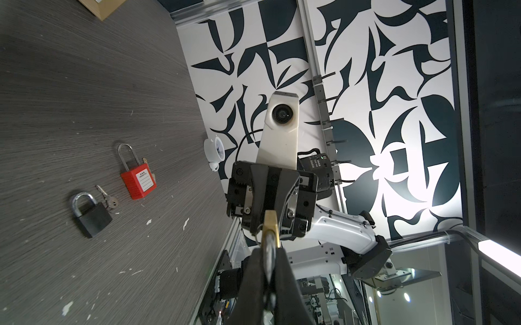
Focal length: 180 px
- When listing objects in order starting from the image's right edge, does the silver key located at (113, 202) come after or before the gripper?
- after
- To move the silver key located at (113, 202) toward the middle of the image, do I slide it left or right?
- right
